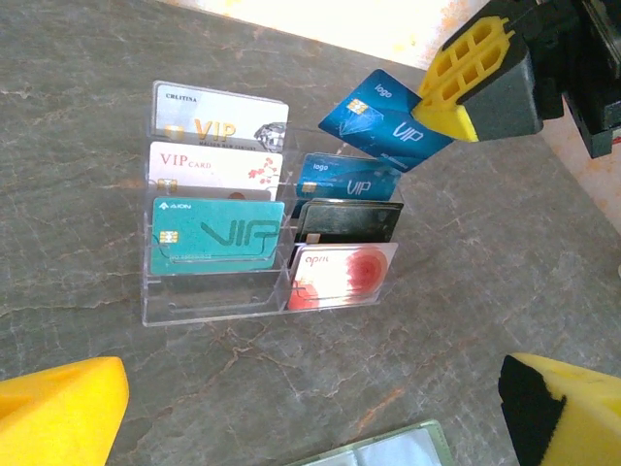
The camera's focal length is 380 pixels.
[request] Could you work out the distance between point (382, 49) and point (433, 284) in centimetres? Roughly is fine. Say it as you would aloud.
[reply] forty-four centimetres
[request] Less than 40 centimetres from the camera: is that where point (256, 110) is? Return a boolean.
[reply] true
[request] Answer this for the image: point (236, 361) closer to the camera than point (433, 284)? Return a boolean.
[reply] true
